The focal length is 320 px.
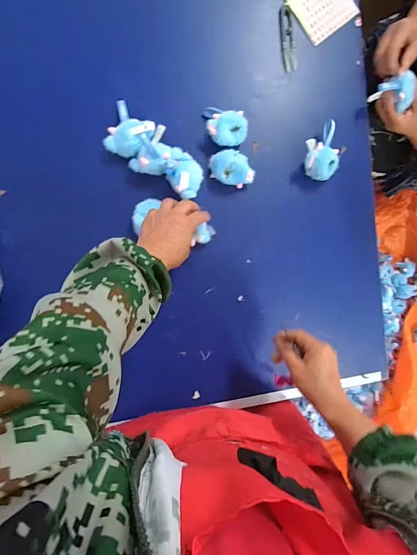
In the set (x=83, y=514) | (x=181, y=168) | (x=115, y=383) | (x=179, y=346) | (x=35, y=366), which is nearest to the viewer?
(x=83, y=514)

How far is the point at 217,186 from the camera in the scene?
1.817ft

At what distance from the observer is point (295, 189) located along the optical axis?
22.39 inches

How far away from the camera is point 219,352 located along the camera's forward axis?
58.5cm

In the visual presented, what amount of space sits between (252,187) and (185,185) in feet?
0.425

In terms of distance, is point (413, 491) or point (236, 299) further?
point (236, 299)

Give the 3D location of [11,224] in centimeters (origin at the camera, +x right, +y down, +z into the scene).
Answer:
(-37.4, -10.2, 61.5)

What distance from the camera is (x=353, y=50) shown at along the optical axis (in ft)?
1.846

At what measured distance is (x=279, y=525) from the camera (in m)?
0.183

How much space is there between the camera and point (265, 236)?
1.883 feet

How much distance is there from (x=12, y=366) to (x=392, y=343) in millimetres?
1281

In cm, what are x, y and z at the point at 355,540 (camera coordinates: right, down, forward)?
(9.1, 16.3, 19.9)

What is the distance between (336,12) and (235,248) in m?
0.430

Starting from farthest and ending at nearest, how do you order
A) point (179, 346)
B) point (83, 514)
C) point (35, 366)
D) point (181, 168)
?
point (179, 346) > point (181, 168) > point (35, 366) > point (83, 514)

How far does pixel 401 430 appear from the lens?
1.055 meters

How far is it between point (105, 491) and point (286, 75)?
2.057ft

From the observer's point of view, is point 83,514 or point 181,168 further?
point 181,168

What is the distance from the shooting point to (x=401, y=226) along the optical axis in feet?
3.801

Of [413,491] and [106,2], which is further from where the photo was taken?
[106,2]

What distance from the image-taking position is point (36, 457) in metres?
0.164

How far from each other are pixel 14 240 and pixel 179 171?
359mm

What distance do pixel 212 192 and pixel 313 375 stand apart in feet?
1.085

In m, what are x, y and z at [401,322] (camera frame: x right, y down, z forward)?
(0.706, 0.165, 1.186)
